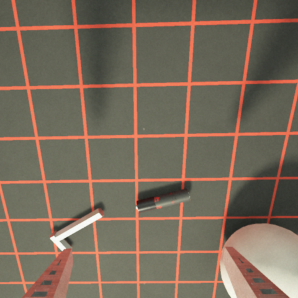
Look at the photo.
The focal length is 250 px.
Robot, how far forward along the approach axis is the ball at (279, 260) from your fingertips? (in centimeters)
1.5 cm
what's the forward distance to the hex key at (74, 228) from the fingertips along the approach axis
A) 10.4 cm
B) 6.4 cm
B
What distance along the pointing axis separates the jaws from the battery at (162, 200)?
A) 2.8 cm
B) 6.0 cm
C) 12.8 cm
B
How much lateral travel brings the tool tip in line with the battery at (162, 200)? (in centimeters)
right by 1.7 cm
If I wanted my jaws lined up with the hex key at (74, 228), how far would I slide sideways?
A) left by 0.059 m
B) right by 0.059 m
A
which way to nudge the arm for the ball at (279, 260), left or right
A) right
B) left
A
